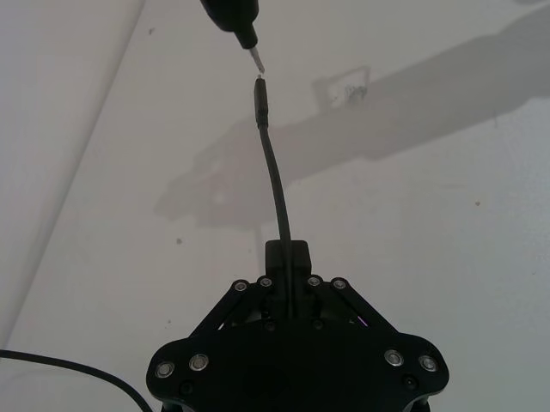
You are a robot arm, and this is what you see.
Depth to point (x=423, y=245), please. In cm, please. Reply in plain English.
From the lens, point (x=423, y=245) is about 20.8 centimetres away.

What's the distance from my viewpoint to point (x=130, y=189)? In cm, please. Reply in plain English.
Point (x=130, y=189) appears at a camera distance of 33.1 centimetres.

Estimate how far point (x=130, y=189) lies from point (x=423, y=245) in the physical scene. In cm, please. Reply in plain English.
distance from point (x=423, y=245) to point (x=130, y=189) is roughly 26.7 centimetres

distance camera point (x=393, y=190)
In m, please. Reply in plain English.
From the lens, point (x=393, y=190) is about 0.228 metres away.

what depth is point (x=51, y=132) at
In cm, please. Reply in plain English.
From the lens, point (x=51, y=132) is about 38.8 centimetres away.

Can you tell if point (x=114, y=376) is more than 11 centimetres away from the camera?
yep

